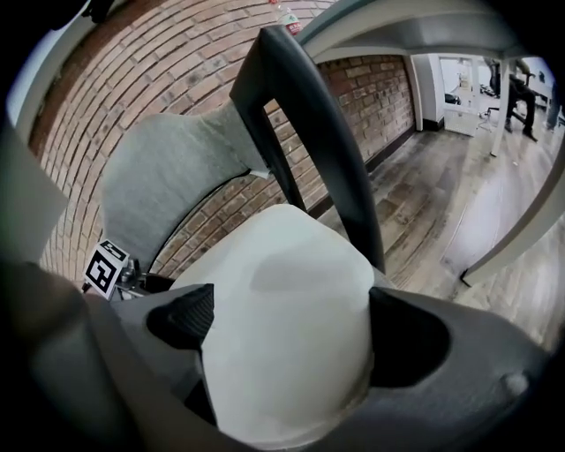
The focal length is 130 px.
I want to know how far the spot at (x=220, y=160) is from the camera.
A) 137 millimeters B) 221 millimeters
B
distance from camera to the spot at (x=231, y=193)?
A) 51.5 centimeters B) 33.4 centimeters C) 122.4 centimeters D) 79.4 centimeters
A
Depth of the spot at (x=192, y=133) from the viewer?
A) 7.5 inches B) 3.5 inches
A
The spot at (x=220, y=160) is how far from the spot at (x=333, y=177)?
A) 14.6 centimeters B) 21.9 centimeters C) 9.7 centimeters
B
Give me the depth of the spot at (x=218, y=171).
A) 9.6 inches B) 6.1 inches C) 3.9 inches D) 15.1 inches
A
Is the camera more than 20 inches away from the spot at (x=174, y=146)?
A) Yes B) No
B
